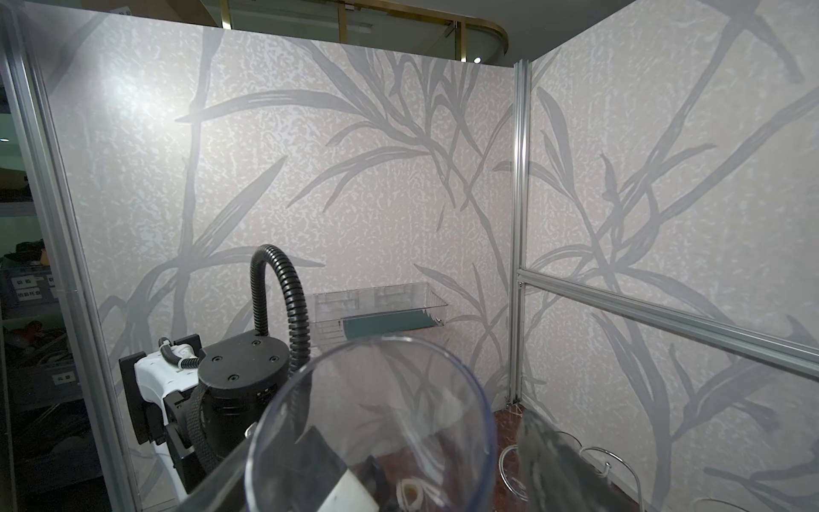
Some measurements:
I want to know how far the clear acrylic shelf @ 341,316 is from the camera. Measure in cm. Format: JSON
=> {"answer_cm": 73.4}
